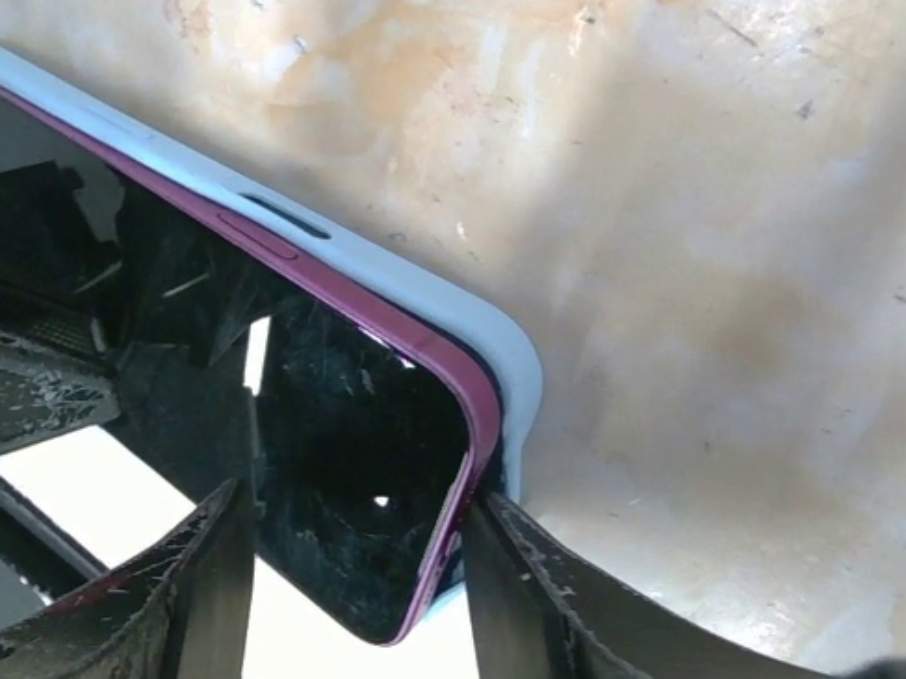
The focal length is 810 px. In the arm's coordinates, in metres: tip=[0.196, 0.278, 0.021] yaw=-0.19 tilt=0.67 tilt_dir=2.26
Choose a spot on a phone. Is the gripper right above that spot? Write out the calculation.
Phone: at (294, 386)
Spot straight below the gripper: (363, 494)
Gap right in the image ≈ -0.011 m
Gap up in the image ≈ 0.021 m
Image right, in the arm's axes = (cos(yaw), sin(yaw)) = (cos(-0.19), sin(-0.19)) = (0.982, -0.189)
Image up, in the arm's axes = (-sin(yaw), cos(yaw)) = (0.189, 0.982)
Move = gap right · image right + gap up · image up = -0.011 · (0.982, -0.189) + 0.021 · (0.189, 0.982) = (-0.007, 0.023) m
New position = tip + move = (0.196, 0.278) + (-0.007, 0.023) = (0.189, 0.301) m
Distance to move = √((-0.007)² + 0.023²) = 0.024 m
Lined up (within 0.02 m)? 0.024 ≥ 0.02, so no
